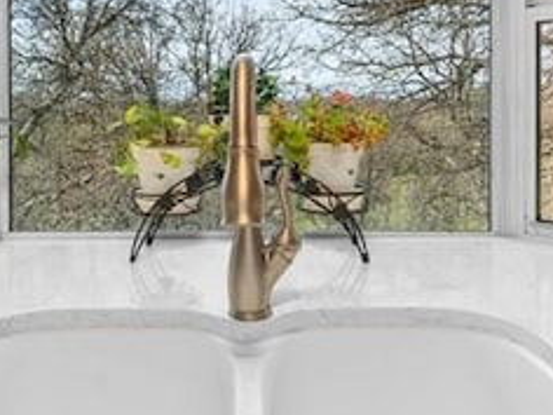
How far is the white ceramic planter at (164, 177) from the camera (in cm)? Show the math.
Edges: (130, 155), (201, 155)
True size ≈ 15.4 cm
Size in pixels = 201 - 130 = 71 px
Focal length ≈ 750 px
Depth = focal length × true size / size in pixels = 750 × 15.4 / 71 = 162.7 cm
